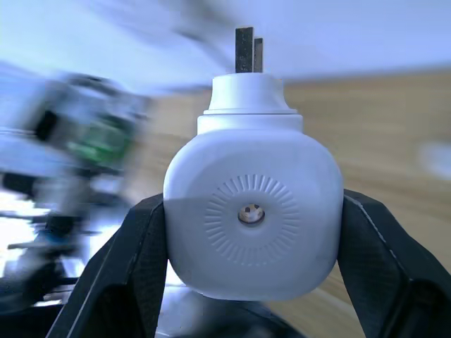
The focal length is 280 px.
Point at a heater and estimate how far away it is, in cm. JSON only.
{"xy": [254, 212], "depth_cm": 9.0}
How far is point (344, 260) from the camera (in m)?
0.087
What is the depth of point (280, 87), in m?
0.094
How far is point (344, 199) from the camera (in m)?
0.088
